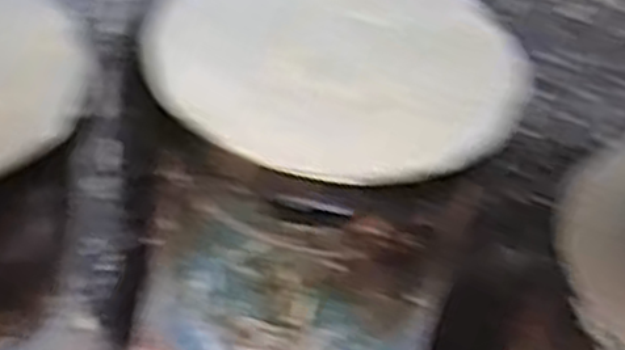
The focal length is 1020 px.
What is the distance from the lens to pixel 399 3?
106.2 centimetres

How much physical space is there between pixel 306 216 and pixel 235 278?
0.12 metres

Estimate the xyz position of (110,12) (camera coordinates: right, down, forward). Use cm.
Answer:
(-26.1, -21.1, 132.3)

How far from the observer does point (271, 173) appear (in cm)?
90.4

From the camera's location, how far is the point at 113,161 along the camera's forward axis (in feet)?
4.59

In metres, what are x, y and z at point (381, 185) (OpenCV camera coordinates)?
(0.058, 0.009, 0.894)

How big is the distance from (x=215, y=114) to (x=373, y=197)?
0.16 m

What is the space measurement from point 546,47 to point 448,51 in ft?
1.12

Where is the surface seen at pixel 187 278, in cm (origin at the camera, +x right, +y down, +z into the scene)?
(-13.0, 10.8, 105.5)

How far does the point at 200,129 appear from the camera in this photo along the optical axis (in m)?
0.90

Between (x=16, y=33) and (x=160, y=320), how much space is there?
14.31 inches

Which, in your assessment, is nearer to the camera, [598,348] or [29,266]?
[598,348]

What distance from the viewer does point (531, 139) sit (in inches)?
53.38

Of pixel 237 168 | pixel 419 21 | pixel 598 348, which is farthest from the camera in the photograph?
pixel 419 21

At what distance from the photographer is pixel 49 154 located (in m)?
0.85

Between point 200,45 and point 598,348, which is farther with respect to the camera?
point 200,45

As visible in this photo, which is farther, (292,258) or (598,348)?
(292,258)

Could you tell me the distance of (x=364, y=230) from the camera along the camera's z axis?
0.94 meters

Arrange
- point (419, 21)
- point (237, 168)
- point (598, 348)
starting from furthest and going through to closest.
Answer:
point (419, 21) > point (237, 168) > point (598, 348)

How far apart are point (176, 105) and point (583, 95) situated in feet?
2.03

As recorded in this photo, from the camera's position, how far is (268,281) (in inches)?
38.63

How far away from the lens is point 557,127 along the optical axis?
53.06 inches

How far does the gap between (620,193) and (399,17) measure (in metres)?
0.29
